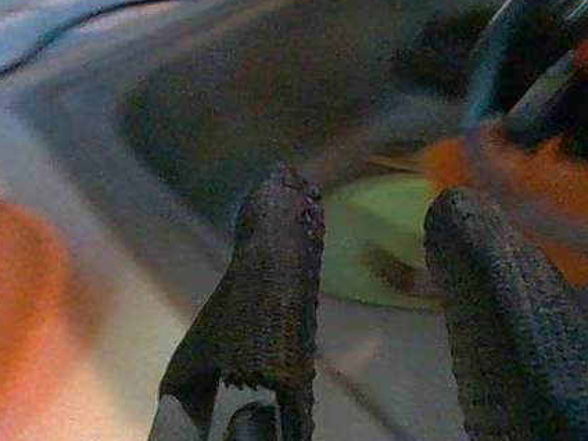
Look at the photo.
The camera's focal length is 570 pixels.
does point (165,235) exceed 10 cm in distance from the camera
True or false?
true
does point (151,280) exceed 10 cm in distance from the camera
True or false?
true
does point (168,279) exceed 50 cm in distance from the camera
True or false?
false
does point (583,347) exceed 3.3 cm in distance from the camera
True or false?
true
